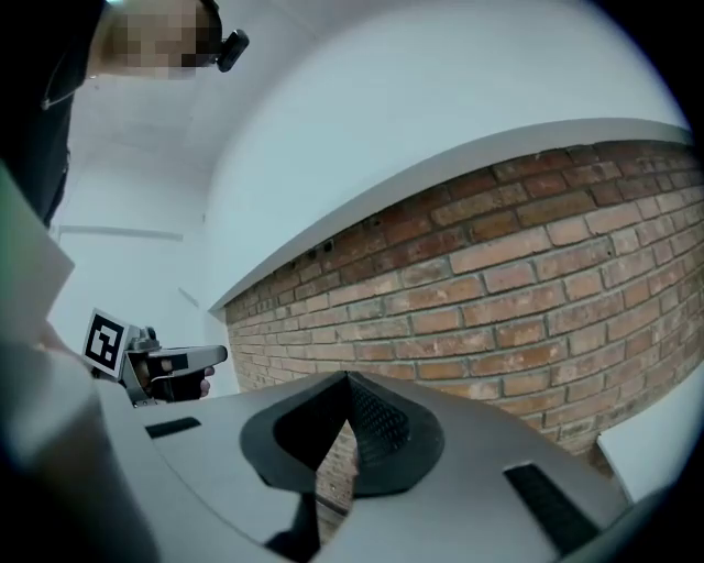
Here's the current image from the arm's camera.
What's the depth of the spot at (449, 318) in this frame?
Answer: 340 millimetres
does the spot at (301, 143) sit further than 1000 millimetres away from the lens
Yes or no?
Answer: No
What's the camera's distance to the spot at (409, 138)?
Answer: 237 millimetres
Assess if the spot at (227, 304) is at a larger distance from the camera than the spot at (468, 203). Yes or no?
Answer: Yes
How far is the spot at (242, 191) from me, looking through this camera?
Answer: 635 millimetres
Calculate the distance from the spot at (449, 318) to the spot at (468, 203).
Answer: 267 millimetres
